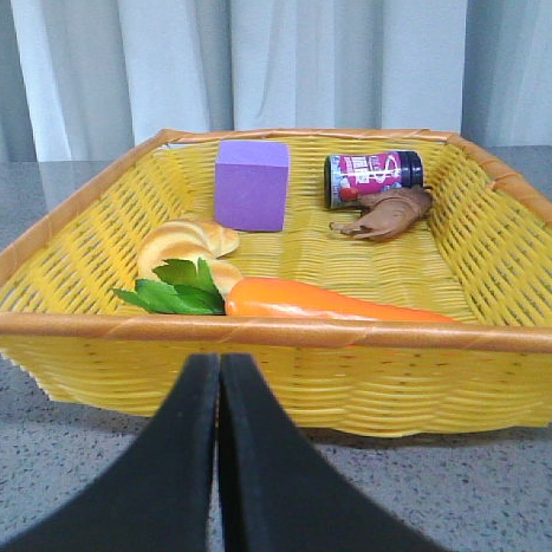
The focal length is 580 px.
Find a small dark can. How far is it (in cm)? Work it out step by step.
Location: (374, 174)
Edge pixels: (324, 183), (423, 176)
Size in the image = sqrt((423 - 324)^2 + (183 - 176)^2) = 99 px
True size: about 8.2 cm
Depth = focal length * true size / size in the image = 580 * 8.2 / 99 = 48.0 cm
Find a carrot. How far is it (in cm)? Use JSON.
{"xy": [329, 300], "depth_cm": 29.9}
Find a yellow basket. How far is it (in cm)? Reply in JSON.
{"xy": [341, 384], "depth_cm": 23.3}
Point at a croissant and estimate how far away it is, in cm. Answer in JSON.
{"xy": [187, 246], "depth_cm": 36.7}
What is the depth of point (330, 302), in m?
0.299
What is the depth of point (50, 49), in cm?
69.2
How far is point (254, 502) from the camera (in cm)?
6.5
